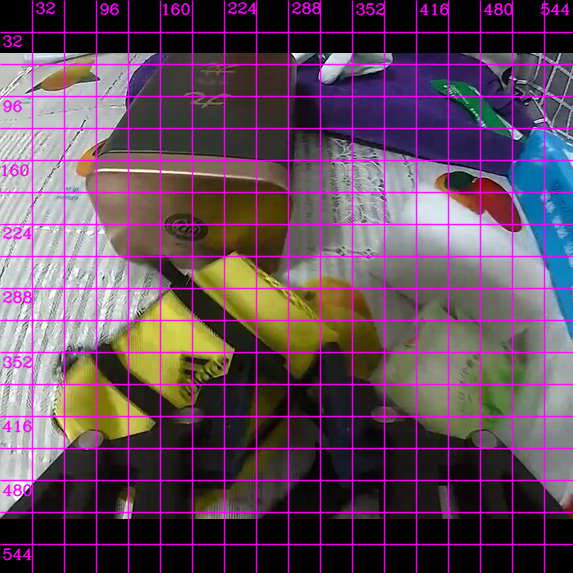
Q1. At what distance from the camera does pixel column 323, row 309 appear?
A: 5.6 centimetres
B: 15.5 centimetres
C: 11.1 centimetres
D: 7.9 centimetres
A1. B

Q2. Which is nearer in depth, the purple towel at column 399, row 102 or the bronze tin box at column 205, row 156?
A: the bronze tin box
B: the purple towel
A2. A

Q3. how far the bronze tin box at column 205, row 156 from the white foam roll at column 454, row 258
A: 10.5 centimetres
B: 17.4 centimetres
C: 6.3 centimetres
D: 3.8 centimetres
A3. A

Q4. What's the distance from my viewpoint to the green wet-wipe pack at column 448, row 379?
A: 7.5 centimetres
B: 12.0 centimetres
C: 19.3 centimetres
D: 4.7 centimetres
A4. B

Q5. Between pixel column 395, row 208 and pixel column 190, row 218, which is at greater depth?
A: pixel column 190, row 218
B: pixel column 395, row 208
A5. B

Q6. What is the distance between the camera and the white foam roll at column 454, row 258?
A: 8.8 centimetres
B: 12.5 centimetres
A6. B

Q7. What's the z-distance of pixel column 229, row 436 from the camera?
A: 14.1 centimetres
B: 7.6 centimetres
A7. B

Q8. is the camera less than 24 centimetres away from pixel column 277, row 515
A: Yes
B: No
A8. A

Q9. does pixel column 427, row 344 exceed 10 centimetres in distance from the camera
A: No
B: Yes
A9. B

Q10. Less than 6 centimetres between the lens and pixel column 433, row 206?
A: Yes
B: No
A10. B

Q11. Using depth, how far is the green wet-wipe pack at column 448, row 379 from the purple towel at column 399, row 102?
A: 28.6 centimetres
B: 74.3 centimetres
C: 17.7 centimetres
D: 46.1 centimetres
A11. C

